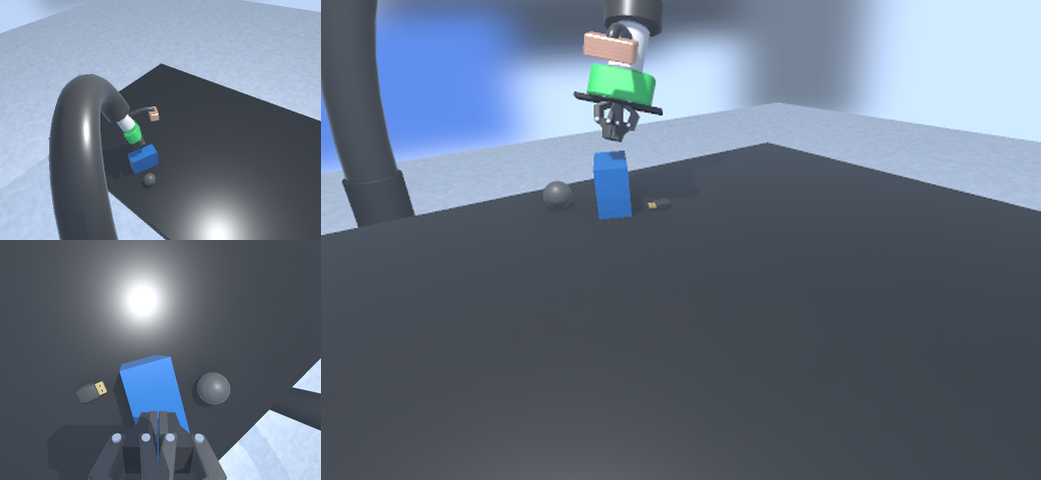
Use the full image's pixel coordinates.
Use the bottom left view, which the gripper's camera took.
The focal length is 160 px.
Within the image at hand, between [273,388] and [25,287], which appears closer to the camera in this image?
[25,287]

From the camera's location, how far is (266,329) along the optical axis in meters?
0.236

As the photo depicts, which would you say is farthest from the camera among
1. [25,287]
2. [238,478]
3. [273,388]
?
[238,478]

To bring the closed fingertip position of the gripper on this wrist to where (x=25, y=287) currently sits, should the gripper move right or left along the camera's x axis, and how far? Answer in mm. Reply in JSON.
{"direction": "left", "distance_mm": 142}

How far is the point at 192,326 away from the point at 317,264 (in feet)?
0.775

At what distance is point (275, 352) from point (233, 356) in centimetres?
7.3

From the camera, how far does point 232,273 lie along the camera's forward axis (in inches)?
8.58

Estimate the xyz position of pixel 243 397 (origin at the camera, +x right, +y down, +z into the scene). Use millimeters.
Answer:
(124, 56, 234)

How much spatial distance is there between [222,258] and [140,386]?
20.7 cm

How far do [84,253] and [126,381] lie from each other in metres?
0.158

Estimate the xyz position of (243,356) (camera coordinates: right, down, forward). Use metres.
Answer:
(0.122, -0.005, 0.230)

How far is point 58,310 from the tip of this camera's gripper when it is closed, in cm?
16.5

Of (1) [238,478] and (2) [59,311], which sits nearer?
(2) [59,311]

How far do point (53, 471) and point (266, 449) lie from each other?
1.602 metres

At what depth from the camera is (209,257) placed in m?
0.210

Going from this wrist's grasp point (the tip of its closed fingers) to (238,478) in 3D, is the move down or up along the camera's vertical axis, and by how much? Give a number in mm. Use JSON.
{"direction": "down", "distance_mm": 896}

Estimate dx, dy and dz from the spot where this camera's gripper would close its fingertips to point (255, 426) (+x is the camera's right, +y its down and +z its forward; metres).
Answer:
(0.755, 0.487, 1.139)

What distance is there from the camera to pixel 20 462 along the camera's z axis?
0.176m

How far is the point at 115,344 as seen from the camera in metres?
0.190

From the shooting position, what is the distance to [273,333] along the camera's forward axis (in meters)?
0.239

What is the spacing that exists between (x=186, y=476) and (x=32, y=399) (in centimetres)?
22.2

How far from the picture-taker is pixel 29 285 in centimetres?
16.8

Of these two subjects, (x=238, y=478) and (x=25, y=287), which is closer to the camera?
(x=25, y=287)

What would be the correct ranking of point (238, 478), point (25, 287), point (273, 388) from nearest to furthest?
point (25, 287)
point (273, 388)
point (238, 478)

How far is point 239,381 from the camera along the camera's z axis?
0.757ft

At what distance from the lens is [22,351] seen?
17.0 cm

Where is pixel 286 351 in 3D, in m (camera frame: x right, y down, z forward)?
(0.198, -0.013, 0.246)
